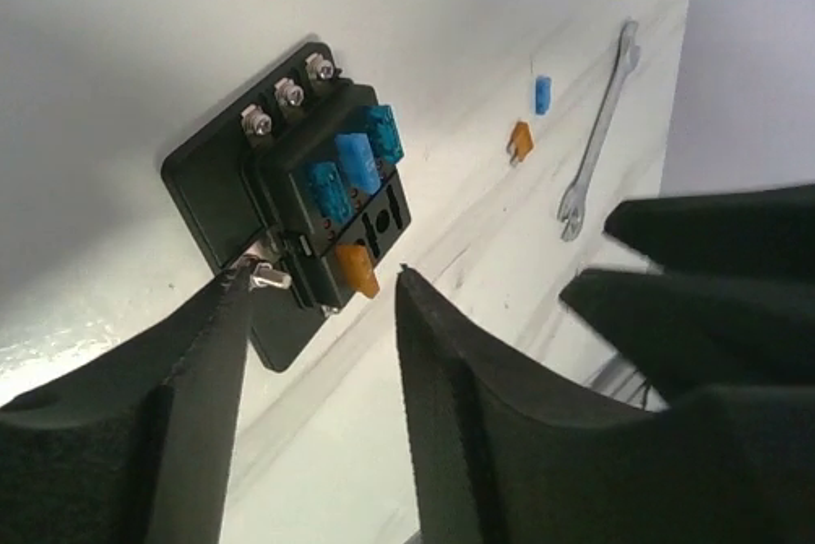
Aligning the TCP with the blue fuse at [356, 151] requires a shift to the right.
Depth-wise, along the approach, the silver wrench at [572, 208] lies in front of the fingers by seventeen centimetres.
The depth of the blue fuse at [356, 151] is eighteen centimetres.
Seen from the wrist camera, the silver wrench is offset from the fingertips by seventeen centimetres to the right.
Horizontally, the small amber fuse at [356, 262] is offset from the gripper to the right.
